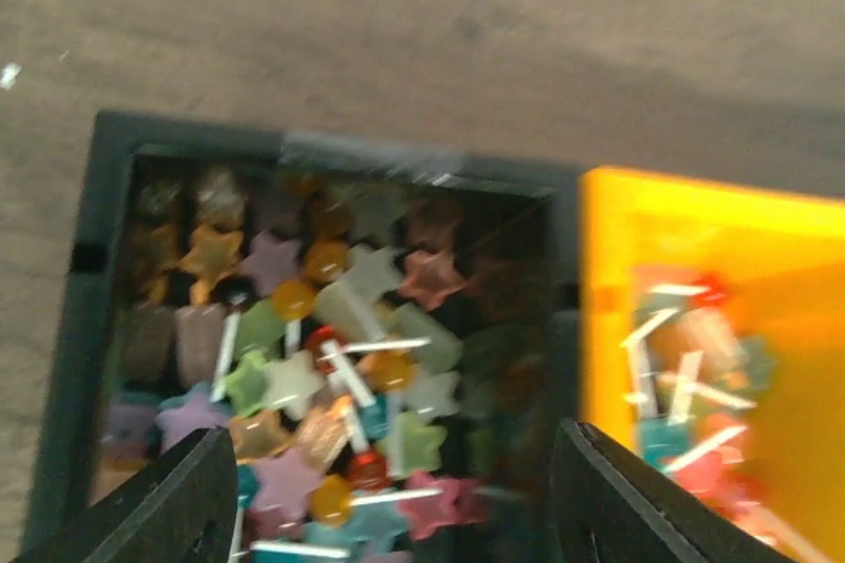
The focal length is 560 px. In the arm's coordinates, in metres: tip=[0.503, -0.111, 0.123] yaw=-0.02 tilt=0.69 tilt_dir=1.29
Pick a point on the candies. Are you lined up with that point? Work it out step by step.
Candies: at (344, 364)
Going straight down, the gripper lands at: (336, 422)
Gap right in the picture ≈ 0.003 m
Gap up in the picture ≈ 0.020 m
Picture right, in the arm's axes = (cos(yaw), sin(yaw)) = (cos(-0.02), sin(-0.02)) = (1.000, -0.020)
Picture up, in the arm's axes = (-sin(yaw), cos(yaw)) = (0.020, 1.000)
Move = gap right × picture right + gap up × picture up = 0.003 × (1.000, -0.020) + 0.020 × (0.020, 1.000) = (0.003, 0.020) m
Target = tip + move = (0.503, -0.111) + (0.003, 0.020) = (0.506, -0.091) m
Length of the move = √(0.003² + 0.020²) = 0.02022 m
Lined up (within 0.02 m)? 0.02022 ≥ 0.02, so no
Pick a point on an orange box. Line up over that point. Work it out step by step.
Orange box: at (788, 277)
Going straight down, the gripper lands at: (336, 422)
Gap right in the picture ≈ 0.154 m
Gap up in the picture ≈ 0.048 m
Picture right, in the arm's axes = (cos(yaw), sin(yaw)) = (cos(-0.02), sin(-0.02)) = (1.000, -0.020)
Picture up, in the arm's axes = (-sin(yaw), cos(yaw)) = (0.020, 1.000)
Move = gap right × picture right + gap up × picture up = 0.154 × (1.000, -0.020) + 0.048 × (0.020, 1.000) = (0.155, 0.045) m
Target = tip + move = (0.503, -0.111) + (0.155, 0.045) = (0.658, -0.066) m
Length of the move = √(0.155² + 0.045²) = 0.161 m
Lined up before moving (within 0.02 m)? 0.161 ≥ 0.02, so no
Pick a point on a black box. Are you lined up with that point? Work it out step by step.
Black box: at (72, 364)
Going straight down, the gripper lands at: (336, 422)
Gap right in the picture ≈ -0.064 m
Gap up in the picture ≈ 0.018 m
Picture right, in the arm's axes = (cos(yaw), sin(yaw)) = (cos(-0.02), sin(-0.02)) = (1.000, -0.020)
Picture up, in the arm's axes = (-sin(yaw), cos(yaw)) = (0.020, 1.000)
Move = gap right × picture right + gap up × picture up = -0.064 × (1.000, -0.020) + 0.018 × (0.020, 1.000) = (-0.064, 0.019) m
Target = tip + move = (0.503, -0.111) + (-0.064, 0.019) = (0.439, -0.092) m
Length of the move = √((-0.064)² + 0.019²) = 0.067 m
Lined up (within 0.02 m)? 0.067 ≥ 0.02, so no
